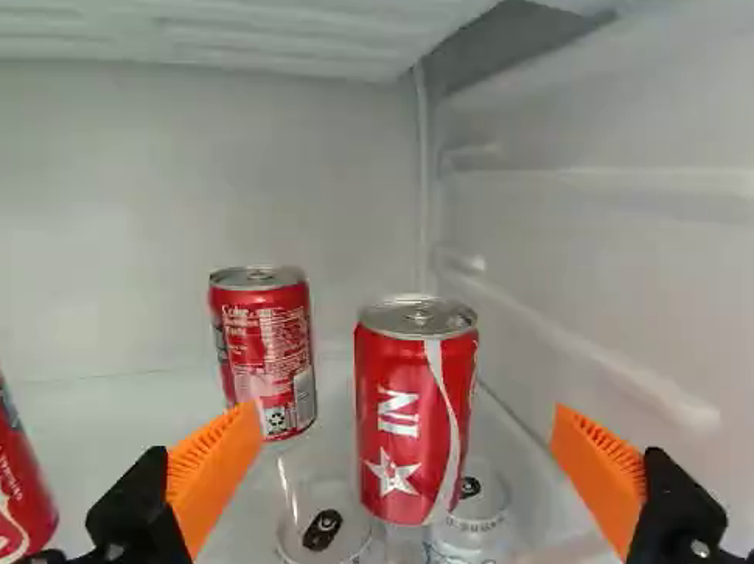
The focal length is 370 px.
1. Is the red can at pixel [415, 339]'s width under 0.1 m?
yes
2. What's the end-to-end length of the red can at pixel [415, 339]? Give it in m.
0.112
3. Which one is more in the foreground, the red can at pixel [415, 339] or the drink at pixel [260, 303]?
red can
